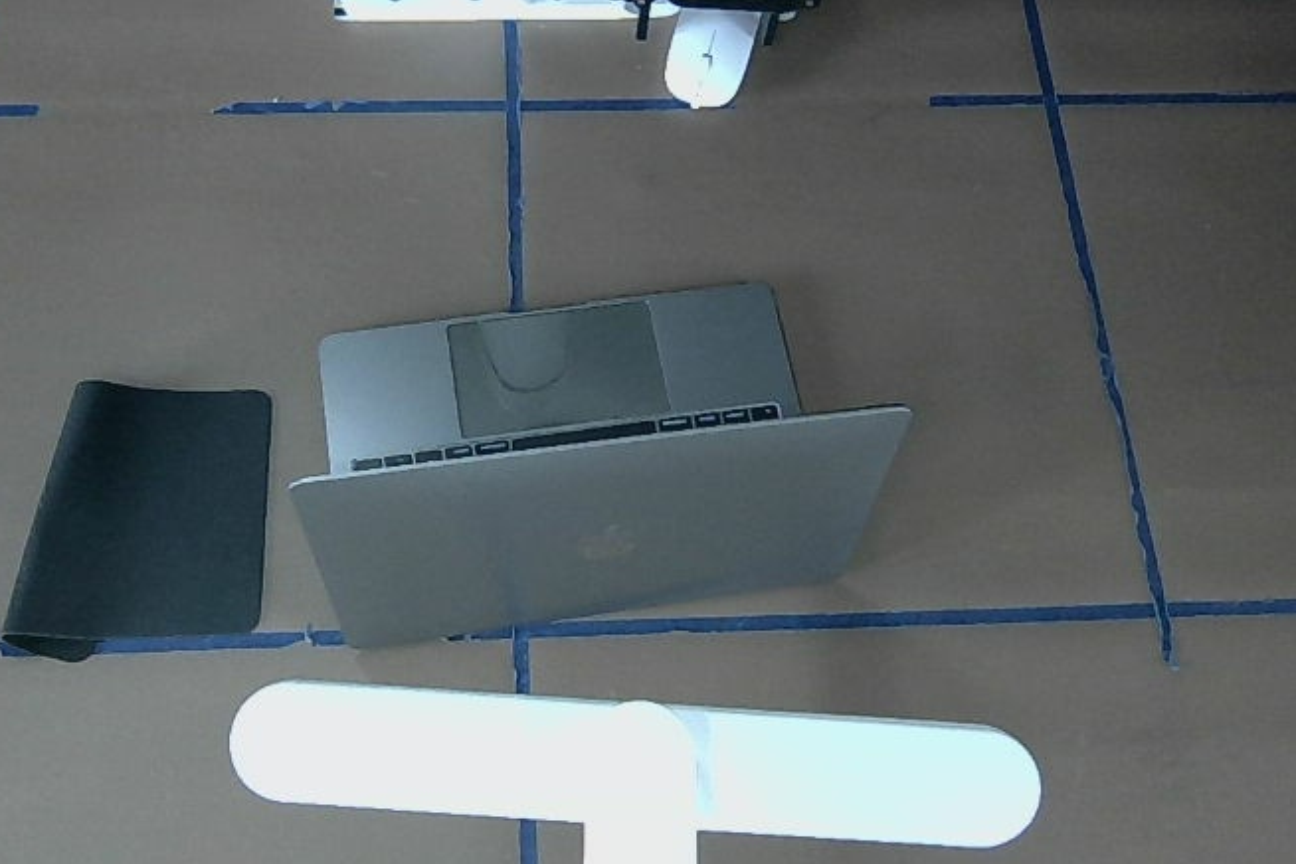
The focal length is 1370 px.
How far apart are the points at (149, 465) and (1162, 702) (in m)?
0.649
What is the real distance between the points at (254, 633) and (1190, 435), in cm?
62.2
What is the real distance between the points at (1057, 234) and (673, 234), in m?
0.274
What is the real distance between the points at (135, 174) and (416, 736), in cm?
63.9
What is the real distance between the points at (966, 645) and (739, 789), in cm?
41.8
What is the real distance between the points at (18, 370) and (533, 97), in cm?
40.6
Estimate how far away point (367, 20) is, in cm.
101.6
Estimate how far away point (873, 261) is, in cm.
95.9
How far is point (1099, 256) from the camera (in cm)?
96.8
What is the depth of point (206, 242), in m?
0.935
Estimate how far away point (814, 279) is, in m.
0.950
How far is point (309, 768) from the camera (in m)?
0.462
